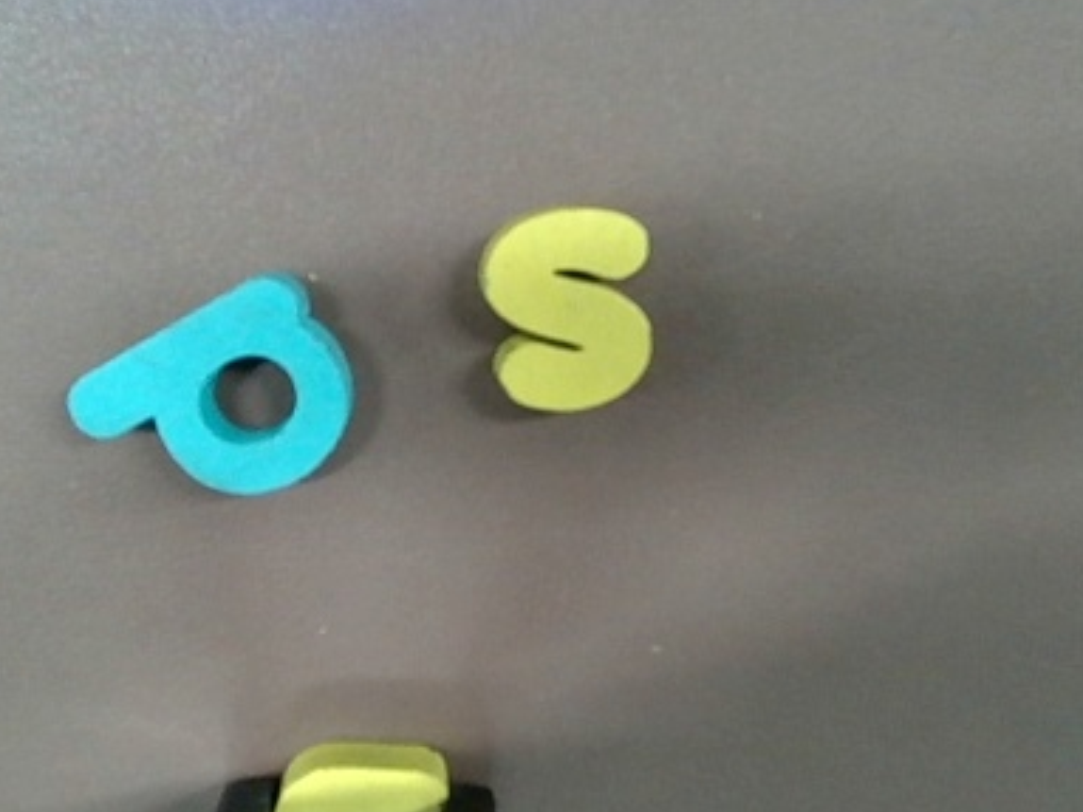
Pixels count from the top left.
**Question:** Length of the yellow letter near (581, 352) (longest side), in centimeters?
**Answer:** I'd guess 2.4 centimeters.

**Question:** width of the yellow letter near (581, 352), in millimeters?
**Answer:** It's about 17 millimeters across.

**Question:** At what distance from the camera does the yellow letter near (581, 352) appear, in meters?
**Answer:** Estimated at 0.134 meters.

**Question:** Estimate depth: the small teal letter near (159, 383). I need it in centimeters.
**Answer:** I'd estimate 13.4 centimeters.

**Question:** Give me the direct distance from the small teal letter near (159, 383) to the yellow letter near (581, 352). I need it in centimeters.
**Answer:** 5.2 centimeters

